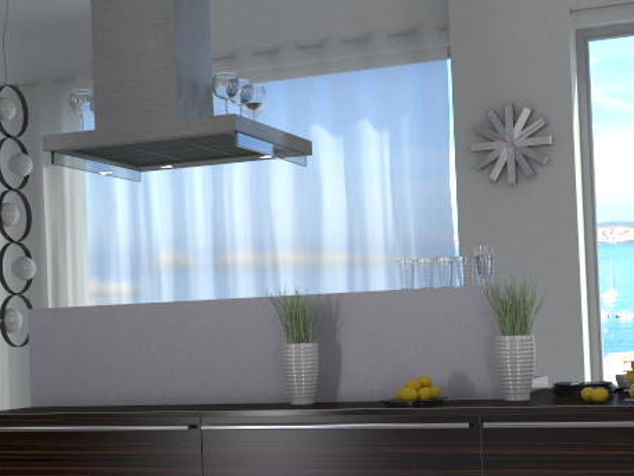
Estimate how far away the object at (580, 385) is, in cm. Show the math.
Opposite edges: (552, 387), (616, 387)
Physical span ≈ 25.6 cm
Apparent span = 616 − 552 = 64 px
Focal length ≈ 1230 px
Distance = focal length × physical span / apparent span = 1230 × 25.6 / 64 = 492.0 cm
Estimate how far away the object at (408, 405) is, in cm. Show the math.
Opposite edges: (379, 402), (446, 403)
Physical span ≈ 25.5 cm
Apparent span = √((446 − 379)² + (403 − 402)²) = 67 px
Distance = focal length × physical span / apparent span = 1230 × 25.5 / 67 = 468.1 cm
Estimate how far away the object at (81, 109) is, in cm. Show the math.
Opposite edges: (80, 88), (81, 131)
Physical span ≈ 20.3 cm
Apparent span = √((81 − 80)² + (131 − 88)²) = 43 px
Distance = focal length × physical span / apparent span = 1230 × 20.3 / 43 = 580.7 cm
